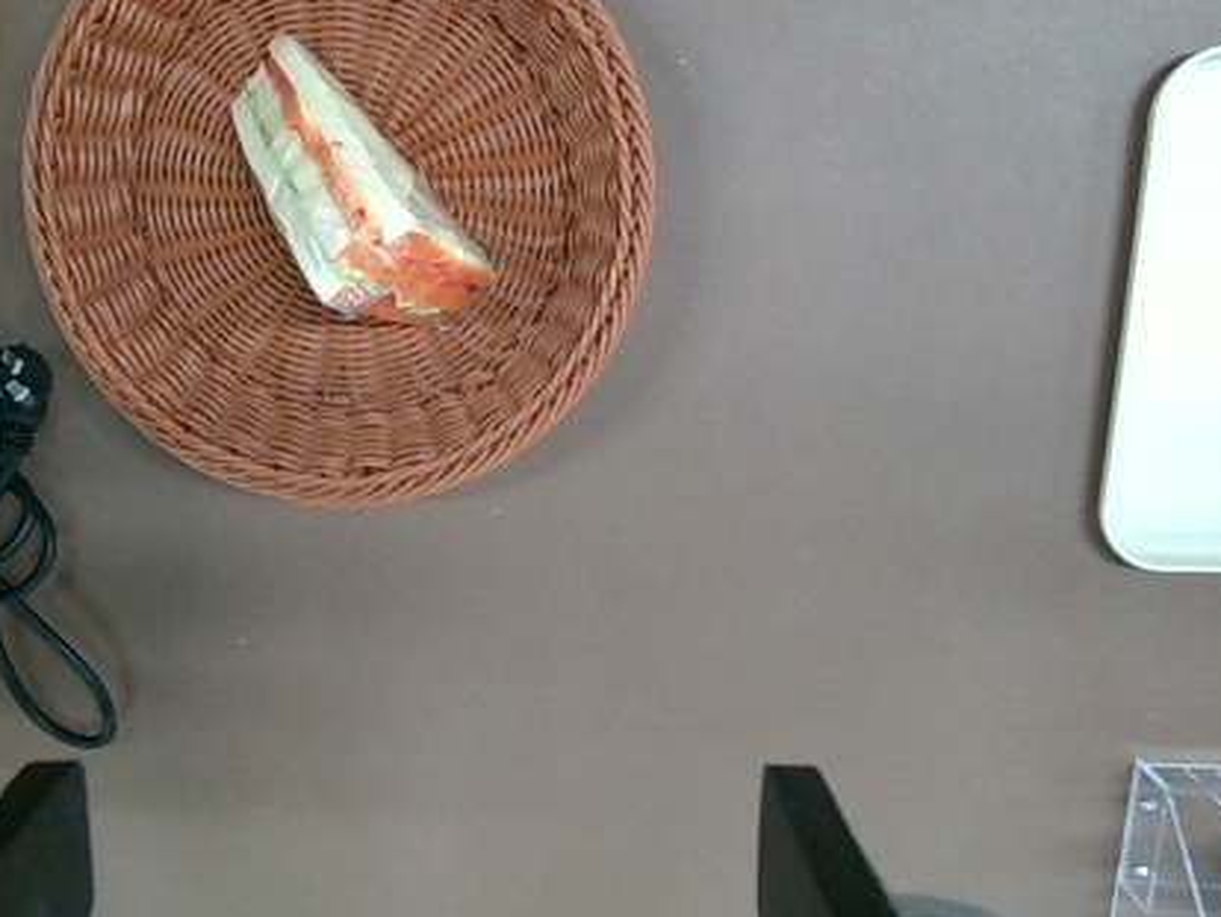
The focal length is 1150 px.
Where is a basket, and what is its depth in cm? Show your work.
Location: (473, 45)
Endpoints: (25, 181), (653, 181)
Apparent span = 653 - 25 = 628 px
Real span ≈ 28.8 cm
Distance = focal length * real span / apparent span = 1150 * 28.8 / 628 = 52.7 cm
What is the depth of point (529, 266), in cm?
56.5
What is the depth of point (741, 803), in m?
0.64
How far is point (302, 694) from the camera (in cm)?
63.3
